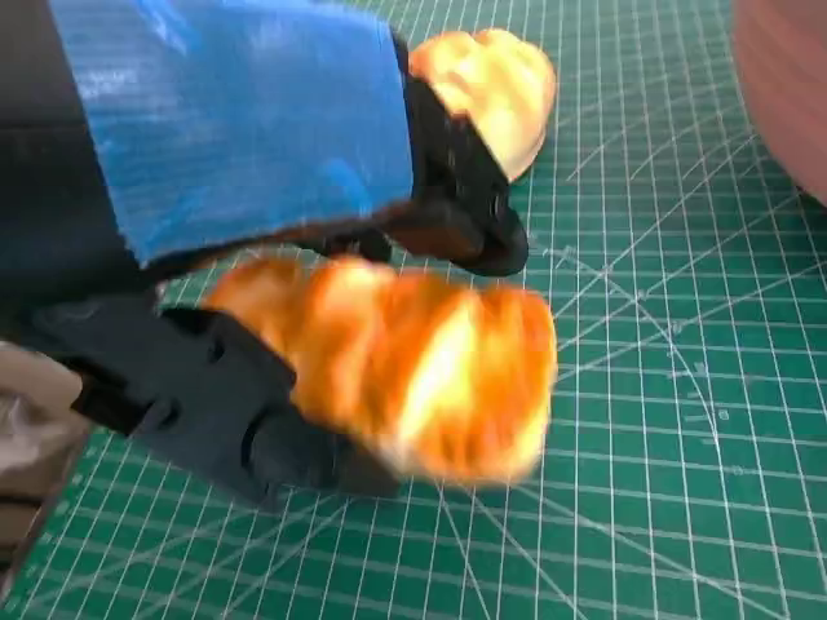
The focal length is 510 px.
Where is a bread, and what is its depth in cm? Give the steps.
Pixel: (489, 76)
Edges: (449, 32), (545, 136)
Size in pixels = √((545 - 449)² + (136 - 32)²) = 142 px
True size ≈ 5.6 cm
Distance = focal length × true size / size in pixels = 510 × 5.6 / 142 = 20.1 cm
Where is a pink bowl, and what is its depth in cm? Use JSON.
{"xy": [779, 38], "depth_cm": 12.9}
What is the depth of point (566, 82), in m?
0.250
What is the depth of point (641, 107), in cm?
22.9
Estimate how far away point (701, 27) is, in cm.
25.4
